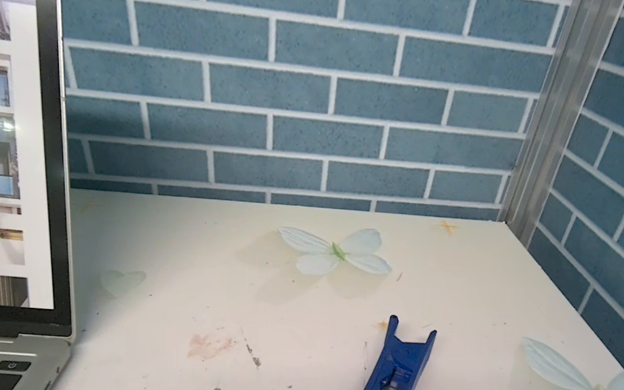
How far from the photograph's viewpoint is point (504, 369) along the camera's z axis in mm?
284

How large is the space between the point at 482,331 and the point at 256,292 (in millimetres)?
184

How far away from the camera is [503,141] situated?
19.86 inches

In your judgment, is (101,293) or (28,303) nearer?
(28,303)

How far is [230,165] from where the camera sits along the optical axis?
49.3 cm

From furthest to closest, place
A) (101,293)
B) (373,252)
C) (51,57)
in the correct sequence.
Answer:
(373,252), (101,293), (51,57)

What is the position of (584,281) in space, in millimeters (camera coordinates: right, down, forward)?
(283, 83, 416)

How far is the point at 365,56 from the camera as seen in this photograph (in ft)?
1.505

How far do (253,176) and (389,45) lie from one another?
194mm

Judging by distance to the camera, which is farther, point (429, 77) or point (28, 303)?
point (429, 77)

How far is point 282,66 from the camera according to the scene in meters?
0.457

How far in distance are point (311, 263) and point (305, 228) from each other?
0.064m

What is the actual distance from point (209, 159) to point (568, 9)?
401mm

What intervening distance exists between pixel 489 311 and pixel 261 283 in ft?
0.641

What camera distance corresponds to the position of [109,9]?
1.418ft

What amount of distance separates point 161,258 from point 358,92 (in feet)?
0.843

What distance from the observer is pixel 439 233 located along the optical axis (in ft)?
1.506

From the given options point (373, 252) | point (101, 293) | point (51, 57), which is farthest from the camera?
point (373, 252)

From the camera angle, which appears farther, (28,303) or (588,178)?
(588,178)

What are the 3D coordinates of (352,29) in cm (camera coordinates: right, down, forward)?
(4.1, -14.7, 44.8)

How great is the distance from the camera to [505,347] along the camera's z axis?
0.998 ft

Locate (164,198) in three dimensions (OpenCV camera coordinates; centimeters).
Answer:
(-15.8, 0.7, 47.0)

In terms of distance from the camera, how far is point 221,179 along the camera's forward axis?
0.499 metres
